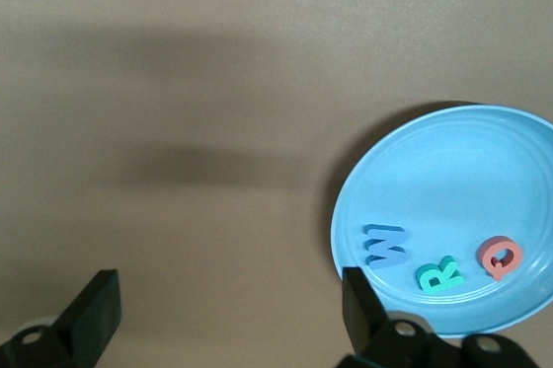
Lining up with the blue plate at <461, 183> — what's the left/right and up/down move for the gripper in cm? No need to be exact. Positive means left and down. [-17, -1]
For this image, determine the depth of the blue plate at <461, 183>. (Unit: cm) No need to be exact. 30
